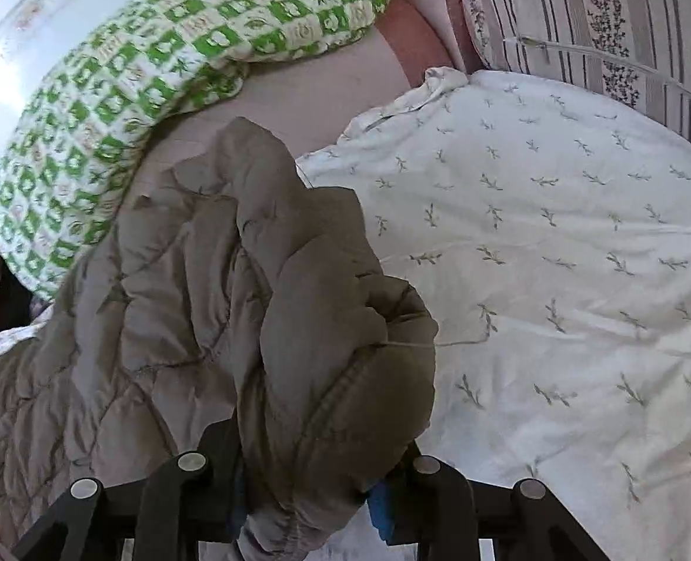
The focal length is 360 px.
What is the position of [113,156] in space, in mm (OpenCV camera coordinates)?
(-283, -161, 363)

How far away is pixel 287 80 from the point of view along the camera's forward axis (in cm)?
43.9

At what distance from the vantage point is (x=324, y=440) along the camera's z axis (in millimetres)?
79

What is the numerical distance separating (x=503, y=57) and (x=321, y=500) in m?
0.57

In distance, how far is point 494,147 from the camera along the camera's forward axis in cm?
34.1

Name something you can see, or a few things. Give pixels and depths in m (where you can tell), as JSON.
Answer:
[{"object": "jacket", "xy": [204, 306]}, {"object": "bed", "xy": [575, 277], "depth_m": 0.220}, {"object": "green checked pillow", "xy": [193, 60], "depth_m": 0.319}]

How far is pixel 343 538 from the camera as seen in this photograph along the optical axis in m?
0.17

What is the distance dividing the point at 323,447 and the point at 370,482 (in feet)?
0.05

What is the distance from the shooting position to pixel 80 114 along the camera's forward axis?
1.070ft

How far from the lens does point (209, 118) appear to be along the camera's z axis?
434mm

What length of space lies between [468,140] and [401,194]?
0.11 metres

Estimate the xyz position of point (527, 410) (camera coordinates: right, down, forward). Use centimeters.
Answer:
(10.9, 7.3, 18.3)

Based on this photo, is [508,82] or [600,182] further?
[508,82]

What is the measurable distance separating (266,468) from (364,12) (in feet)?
1.70

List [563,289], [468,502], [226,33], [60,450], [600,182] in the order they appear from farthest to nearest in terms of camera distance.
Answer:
[226,33] > [600,182] > [563,289] > [60,450] > [468,502]

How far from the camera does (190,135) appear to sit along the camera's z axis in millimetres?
434

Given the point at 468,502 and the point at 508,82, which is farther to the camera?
the point at 508,82

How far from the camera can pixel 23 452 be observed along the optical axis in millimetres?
160
